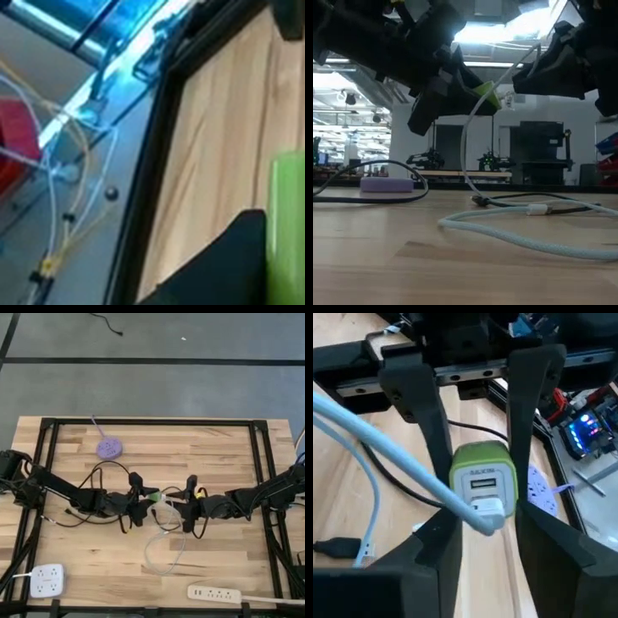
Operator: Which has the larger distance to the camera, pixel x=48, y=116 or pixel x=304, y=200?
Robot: Pixel x=48, y=116.
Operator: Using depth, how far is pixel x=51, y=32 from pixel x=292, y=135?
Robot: About 362 cm.
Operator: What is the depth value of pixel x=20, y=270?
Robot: About 384 cm.
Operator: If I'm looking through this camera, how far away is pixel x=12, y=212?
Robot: About 428 cm.
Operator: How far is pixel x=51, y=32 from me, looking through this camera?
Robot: About 393 cm.
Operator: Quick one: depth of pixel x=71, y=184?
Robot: About 398 cm.
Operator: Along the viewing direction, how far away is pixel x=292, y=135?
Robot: About 44 cm.
